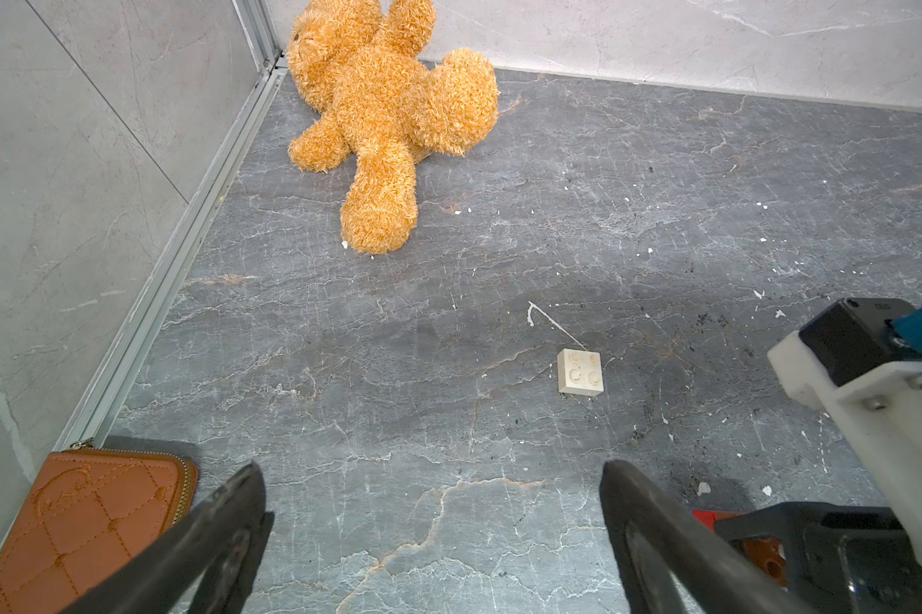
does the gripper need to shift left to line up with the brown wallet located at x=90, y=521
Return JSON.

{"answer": true}

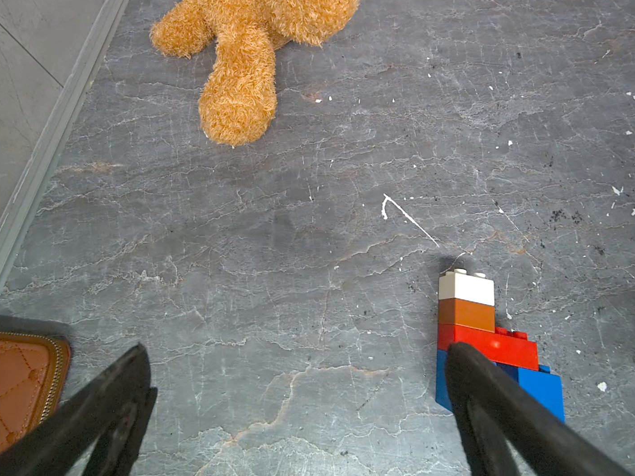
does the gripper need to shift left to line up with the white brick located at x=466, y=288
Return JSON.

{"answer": false}

